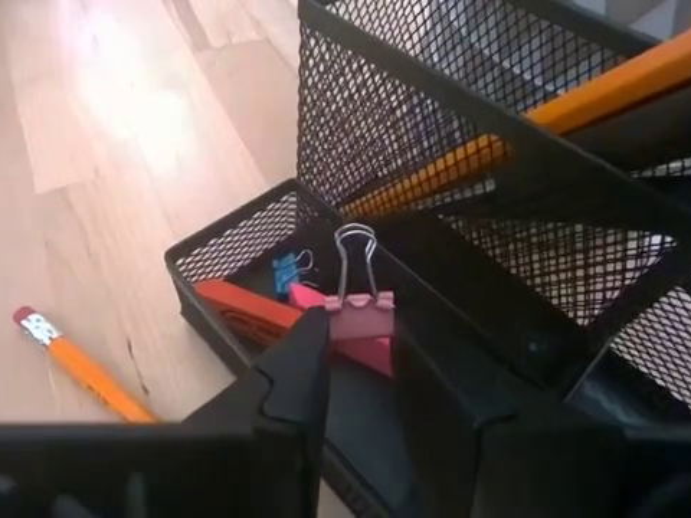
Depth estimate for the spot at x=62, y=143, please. Roughly 8.3 inches from the viewpoint.
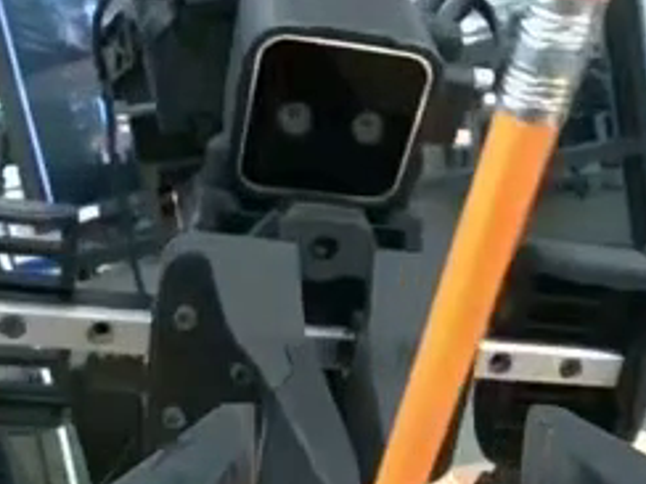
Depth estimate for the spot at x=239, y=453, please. Roughly 3.5 inches from the viewpoint.
